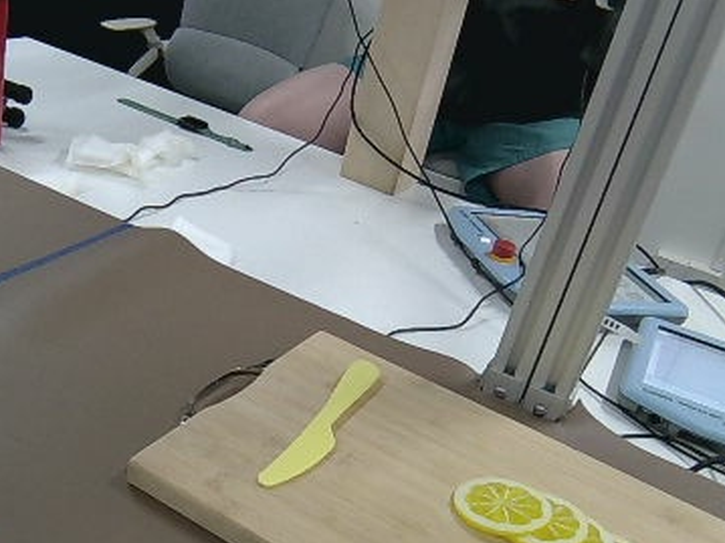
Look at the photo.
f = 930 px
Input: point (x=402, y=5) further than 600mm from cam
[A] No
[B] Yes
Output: B
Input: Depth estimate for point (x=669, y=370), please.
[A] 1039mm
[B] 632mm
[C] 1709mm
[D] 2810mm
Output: A
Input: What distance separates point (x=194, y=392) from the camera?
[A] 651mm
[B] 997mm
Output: A
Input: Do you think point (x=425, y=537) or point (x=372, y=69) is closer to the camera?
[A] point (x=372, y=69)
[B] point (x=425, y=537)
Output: B
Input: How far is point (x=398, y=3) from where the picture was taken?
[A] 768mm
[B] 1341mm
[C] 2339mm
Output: B
